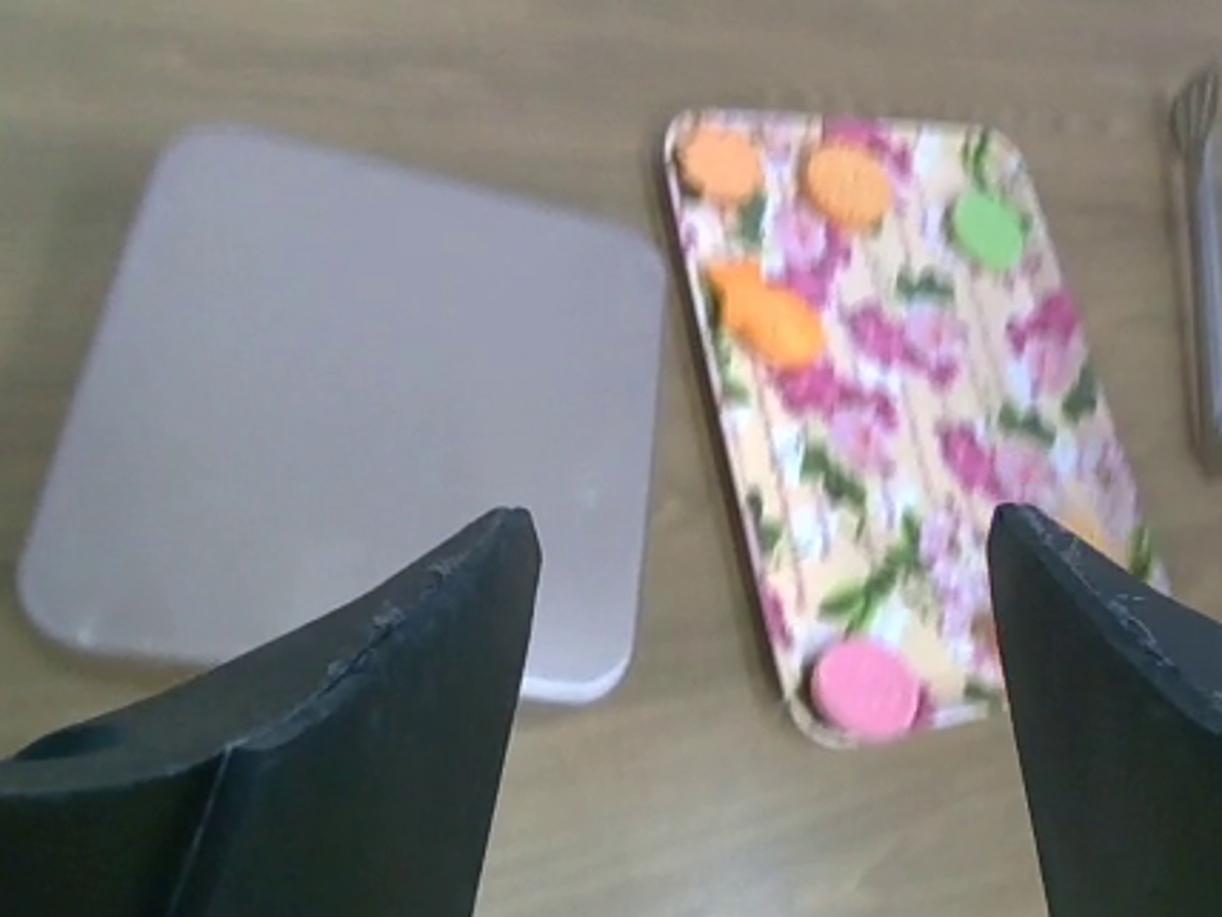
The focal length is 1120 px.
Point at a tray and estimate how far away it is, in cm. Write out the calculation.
Location: (949, 398)
Edge pixels: (852, 122), (988, 710)
Size in the image = sqrt((988 - 852)^2 + (710 - 122)^2) = 604 px
Actual size: about 29.6 cm
Depth = focal length * actual size / size in the image = 1120 * 29.6 / 604 = 54.9 cm
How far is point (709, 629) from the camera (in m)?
0.456
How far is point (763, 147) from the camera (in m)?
0.552
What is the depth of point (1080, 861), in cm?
11.0
